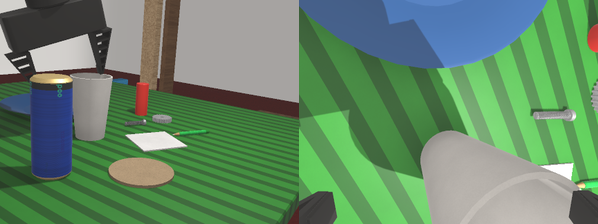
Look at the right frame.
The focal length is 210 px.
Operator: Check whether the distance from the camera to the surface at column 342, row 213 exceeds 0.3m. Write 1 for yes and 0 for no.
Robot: 0
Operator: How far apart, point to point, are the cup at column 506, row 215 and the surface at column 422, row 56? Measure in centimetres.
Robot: 12.8cm
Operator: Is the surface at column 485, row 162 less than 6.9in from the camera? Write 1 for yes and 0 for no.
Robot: 1
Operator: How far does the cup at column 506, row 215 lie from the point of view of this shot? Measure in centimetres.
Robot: 15.0cm
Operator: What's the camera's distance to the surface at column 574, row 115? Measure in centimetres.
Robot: 22.2cm
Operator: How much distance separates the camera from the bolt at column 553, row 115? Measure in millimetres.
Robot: 217mm
